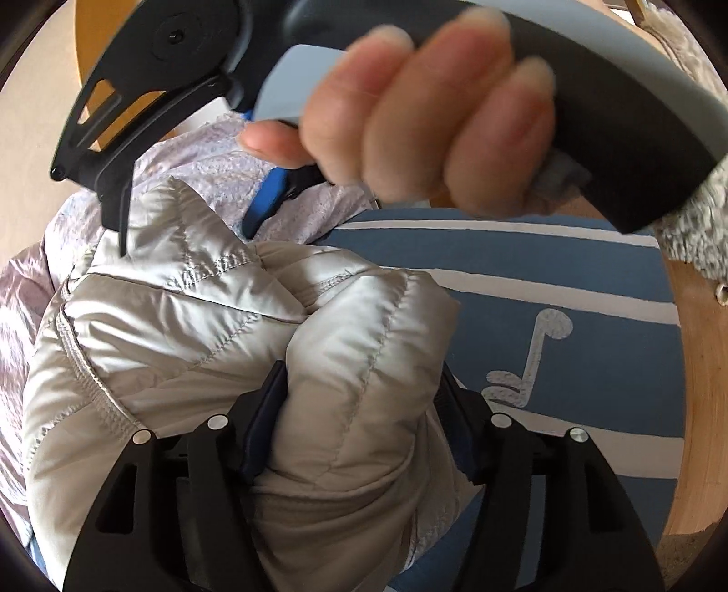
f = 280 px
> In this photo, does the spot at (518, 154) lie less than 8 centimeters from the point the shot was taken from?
Yes.
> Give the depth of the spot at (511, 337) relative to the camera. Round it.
About 20 centimeters.
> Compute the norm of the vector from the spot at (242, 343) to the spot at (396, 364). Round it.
About 7 centimeters.
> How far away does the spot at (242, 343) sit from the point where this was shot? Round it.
About 11 centimeters.
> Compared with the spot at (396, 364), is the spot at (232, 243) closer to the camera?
No.
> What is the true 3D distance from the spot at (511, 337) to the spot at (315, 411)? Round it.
About 17 centimeters.
